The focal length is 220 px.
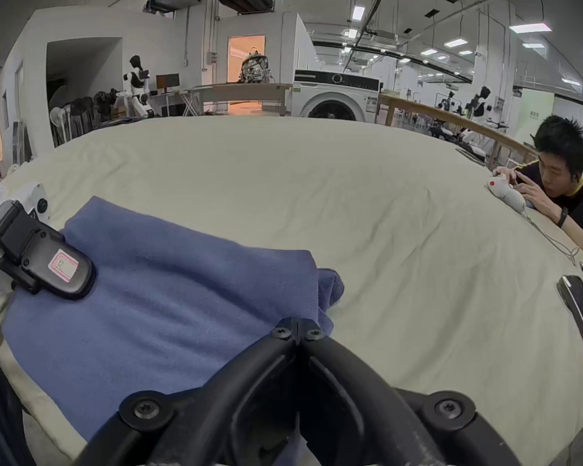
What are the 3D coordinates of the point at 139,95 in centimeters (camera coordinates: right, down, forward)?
(-266.2, -235.1, 268.5)

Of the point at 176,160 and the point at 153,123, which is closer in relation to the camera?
the point at 176,160

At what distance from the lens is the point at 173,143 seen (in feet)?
1.583

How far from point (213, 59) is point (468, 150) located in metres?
6.816

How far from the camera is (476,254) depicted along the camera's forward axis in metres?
0.192

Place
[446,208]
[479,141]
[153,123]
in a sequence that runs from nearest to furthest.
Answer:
[446,208]
[153,123]
[479,141]

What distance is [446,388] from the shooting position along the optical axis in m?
0.092

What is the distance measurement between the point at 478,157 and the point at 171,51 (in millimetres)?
7629

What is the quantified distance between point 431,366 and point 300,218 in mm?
186

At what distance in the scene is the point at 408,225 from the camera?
236 mm

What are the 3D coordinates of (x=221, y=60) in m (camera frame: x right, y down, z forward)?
(-2.117, -5.065, 4.899)

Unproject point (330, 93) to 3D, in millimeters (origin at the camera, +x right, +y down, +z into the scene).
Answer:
(261, -934, 1252)

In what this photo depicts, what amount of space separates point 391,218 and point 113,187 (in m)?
0.429

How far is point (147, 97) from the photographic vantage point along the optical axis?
111.42 inches

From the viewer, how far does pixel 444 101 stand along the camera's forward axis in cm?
455.2

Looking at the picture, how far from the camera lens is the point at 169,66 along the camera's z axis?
4.117 metres

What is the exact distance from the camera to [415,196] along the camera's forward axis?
0.984ft

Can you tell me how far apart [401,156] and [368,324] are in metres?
0.487

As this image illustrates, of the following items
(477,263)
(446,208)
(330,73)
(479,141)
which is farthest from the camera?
(479,141)

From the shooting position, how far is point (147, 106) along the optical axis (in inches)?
113.33

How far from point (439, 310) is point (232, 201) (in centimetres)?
24.6

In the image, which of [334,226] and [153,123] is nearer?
[334,226]

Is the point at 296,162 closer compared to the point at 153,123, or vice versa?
the point at 296,162
